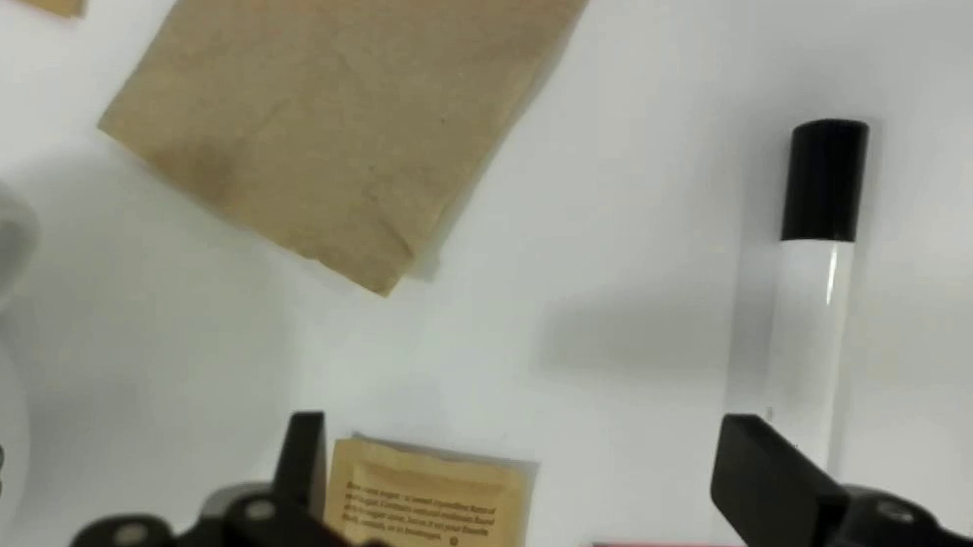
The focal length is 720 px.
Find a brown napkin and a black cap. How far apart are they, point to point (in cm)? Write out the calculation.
Brown napkin: at (318, 110), depth ≈ 22.5 cm
Black cap: at (831, 139), depth ≈ 22.0 cm
Difference in the image plane ≈ 15.6 cm
Depth difference = 22.5 - 22.0 = 0.5 cm
Straight-line distance = sqrt(difference in the image plane^2 + depth difference^2) = sqrt(15.6^2 + 0.5^2) = 15.6 cm
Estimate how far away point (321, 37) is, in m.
0.223
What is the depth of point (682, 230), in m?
0.233
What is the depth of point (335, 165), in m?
0.226
